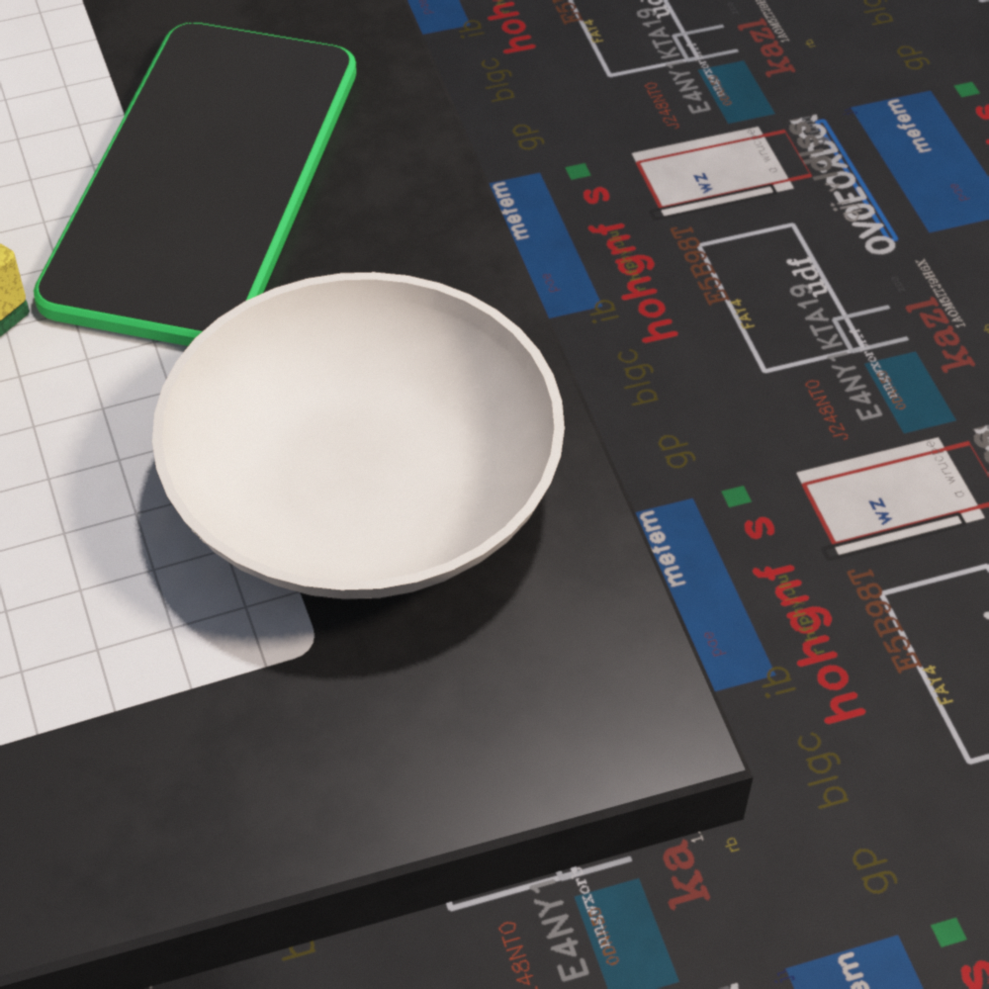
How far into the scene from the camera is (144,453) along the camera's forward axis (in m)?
0.635

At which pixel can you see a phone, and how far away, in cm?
[197, 184], 69.9 cm

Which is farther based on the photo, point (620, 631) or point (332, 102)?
point (332, 102)

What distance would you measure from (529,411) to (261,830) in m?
0.160

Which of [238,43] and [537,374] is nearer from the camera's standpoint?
[537,374]

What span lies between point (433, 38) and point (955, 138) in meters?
0.510

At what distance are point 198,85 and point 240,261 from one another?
9.4 cm

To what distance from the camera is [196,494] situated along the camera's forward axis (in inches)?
23.72

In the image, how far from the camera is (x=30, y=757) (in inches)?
22.28

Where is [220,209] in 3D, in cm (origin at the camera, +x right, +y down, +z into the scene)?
(-9.7, -10.1, 69.2)

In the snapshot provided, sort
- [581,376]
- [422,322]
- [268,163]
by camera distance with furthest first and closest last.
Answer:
[581,376] → [268,163] → [422,322]

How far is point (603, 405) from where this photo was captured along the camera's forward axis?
5.310 ft

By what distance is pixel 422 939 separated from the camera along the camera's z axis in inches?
52.28

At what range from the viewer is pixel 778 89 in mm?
1861

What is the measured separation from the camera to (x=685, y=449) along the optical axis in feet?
5.220

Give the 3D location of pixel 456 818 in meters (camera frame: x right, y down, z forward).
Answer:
(-0.011, 0.092, 0.555)

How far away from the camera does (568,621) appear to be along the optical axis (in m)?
0.596

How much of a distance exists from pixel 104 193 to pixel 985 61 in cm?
137.8
